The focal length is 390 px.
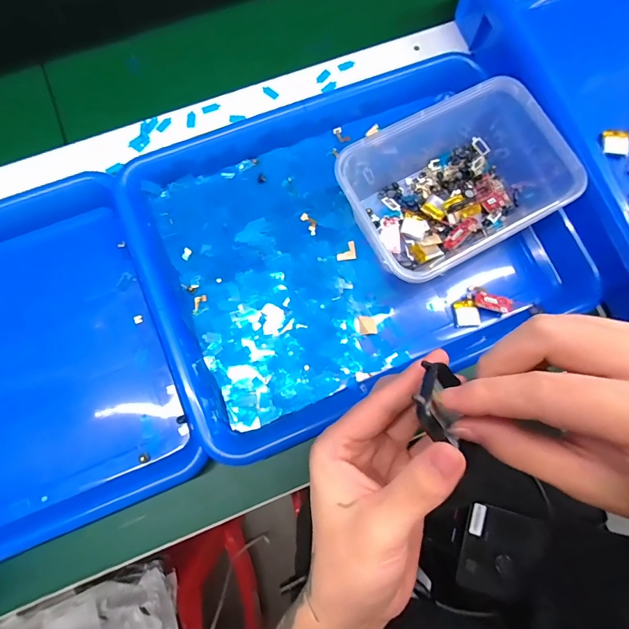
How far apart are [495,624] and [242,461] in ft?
0.813

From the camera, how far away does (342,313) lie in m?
0.313

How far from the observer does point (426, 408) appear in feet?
0.563

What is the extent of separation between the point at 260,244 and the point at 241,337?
0.077 m

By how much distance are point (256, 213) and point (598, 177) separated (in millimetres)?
255

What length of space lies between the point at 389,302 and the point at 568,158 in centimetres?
16.6

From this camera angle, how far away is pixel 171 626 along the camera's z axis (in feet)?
1.617

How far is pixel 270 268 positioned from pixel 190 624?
0.683 m

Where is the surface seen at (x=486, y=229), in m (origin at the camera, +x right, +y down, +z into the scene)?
(0.145, -0.072, 0.327)

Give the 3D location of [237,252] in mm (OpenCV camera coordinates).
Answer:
(-63, -50, 315)

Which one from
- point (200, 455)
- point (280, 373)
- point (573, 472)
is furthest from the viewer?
point (280, 373)

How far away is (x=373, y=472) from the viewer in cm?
22.7

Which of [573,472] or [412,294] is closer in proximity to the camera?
[573,472]

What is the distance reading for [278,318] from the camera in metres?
0.304

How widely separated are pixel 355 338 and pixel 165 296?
0.149 metres

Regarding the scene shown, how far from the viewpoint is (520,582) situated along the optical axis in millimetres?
332

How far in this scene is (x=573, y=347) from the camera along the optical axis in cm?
15.5

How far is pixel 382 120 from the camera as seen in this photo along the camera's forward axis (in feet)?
1.139

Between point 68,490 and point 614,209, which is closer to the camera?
point 614,209

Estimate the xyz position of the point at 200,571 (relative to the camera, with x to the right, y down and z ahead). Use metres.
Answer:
(-0.214, 0.484, 0.729)

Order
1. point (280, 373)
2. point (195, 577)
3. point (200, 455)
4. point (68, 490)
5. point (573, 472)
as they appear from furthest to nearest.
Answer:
point (195, 577), point (68, 490), point (280, 373), point (200, 455), point (573, 472)

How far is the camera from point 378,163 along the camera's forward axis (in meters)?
0.343

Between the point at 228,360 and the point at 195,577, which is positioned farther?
the point at 195,577
